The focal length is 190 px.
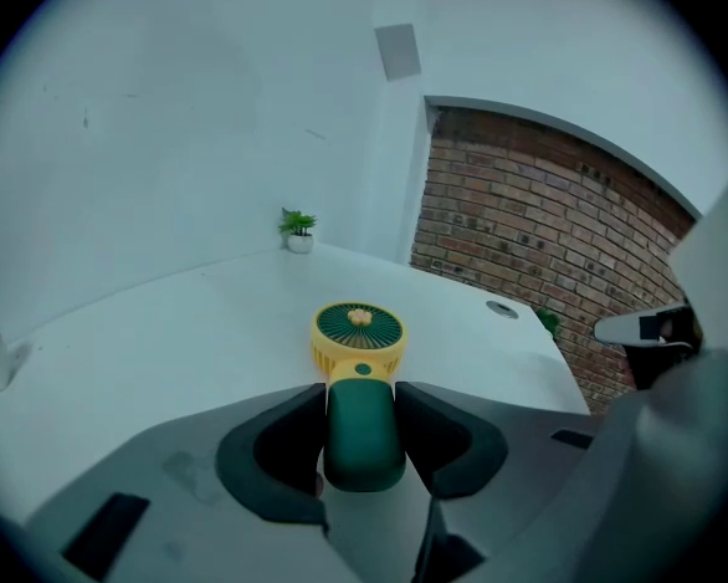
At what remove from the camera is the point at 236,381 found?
0.112 meters

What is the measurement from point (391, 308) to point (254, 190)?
0.352 meters

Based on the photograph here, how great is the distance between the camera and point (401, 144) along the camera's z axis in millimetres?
607

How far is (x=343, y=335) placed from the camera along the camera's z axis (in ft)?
0.384

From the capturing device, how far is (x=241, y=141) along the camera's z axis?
9.97 inches

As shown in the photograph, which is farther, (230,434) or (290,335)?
(290,335)

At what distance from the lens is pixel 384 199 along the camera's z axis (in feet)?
2.305

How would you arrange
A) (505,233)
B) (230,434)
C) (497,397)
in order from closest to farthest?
(230,434) → (497,397) → (505,233)

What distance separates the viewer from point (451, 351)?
0.609 ft

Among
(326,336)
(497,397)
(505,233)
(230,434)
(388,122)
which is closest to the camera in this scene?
(230,434)

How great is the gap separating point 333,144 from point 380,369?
59.4cm

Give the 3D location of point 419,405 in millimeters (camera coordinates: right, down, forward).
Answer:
(24, 49, 72)

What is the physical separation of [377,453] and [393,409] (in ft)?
0.080

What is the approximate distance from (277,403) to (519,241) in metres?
0.976

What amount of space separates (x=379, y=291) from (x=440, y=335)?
0.120 metres

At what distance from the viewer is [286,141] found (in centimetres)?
33.2

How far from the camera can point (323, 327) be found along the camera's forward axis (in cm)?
11.9

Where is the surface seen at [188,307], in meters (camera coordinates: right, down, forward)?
(-0.206, 0.019, 0.170)

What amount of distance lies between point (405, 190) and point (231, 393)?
775mm

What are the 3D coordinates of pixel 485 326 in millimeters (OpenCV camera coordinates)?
(177, 50, 246)

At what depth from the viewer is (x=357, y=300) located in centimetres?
25.8

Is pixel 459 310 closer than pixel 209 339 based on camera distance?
No
